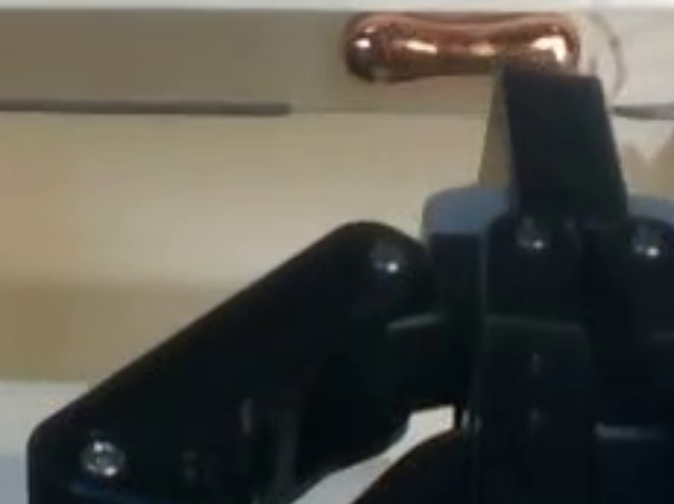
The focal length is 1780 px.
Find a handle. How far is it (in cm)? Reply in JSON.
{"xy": [438, 48], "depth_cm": 33.1}
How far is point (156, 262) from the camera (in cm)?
60.2
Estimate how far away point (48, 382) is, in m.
0.484
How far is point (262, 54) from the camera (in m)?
0.335
